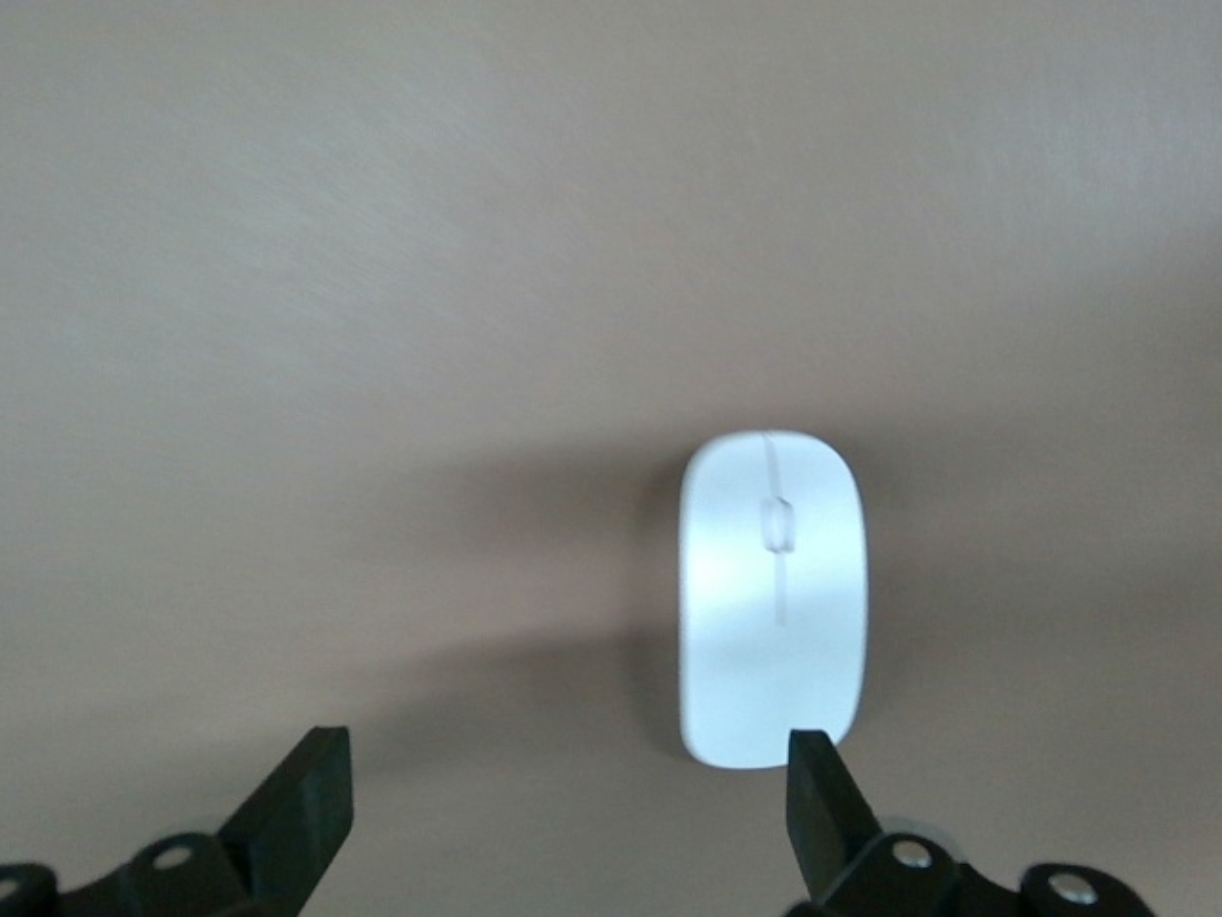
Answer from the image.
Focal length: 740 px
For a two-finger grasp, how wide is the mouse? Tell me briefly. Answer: Just about 2.3 inches.
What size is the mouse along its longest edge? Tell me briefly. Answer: 4.4 inches end to end.
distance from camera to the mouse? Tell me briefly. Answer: Roughly 9.0 inches.
